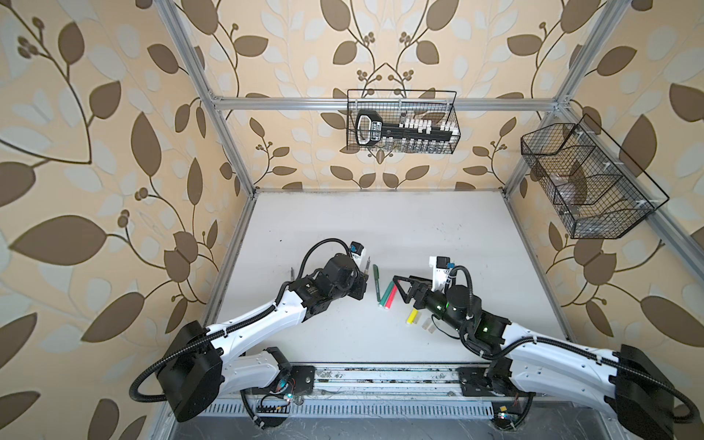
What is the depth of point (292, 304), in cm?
54.7
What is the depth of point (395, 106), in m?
0.923
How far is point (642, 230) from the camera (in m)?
0.666
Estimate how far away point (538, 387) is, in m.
0.585
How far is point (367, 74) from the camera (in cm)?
87.5
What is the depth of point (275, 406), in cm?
74.0
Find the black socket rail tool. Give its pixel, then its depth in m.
(411, 134), 0.834 m
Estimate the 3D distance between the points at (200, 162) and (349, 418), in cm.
89.0
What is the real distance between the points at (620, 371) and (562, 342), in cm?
8.2
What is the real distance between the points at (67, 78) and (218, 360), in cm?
59.2
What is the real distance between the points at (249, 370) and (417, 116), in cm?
89.5
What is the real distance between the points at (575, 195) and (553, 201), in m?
0.111
